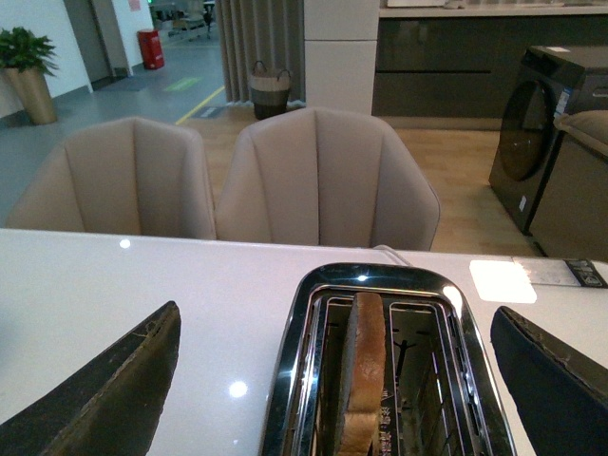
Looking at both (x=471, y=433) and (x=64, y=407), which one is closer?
(x=64, y=407)

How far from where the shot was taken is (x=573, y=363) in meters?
0.076

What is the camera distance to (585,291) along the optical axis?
0.605 metres

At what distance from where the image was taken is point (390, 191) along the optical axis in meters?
0.858

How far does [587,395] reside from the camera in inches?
2.75

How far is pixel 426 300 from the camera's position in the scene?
32.6 cm

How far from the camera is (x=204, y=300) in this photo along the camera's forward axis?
603mm

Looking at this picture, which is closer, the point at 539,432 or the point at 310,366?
the point at 539,432

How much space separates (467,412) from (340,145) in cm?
69.6

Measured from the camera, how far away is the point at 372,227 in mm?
906

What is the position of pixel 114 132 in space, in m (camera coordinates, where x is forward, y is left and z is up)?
(0.860, 0.433, 0.228)

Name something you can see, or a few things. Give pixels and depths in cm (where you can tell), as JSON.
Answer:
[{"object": "chrome-topped toaster", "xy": [389, 371]}, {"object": "bread", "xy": [361, 365], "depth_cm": 21.8}]

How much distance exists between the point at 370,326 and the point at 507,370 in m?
0.148

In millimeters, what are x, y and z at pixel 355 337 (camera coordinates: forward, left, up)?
(233, -32, -65)

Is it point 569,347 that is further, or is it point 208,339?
point 208,339

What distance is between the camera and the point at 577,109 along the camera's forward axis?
170.7 cm

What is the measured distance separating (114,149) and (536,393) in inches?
37.26

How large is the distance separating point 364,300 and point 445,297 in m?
0.098
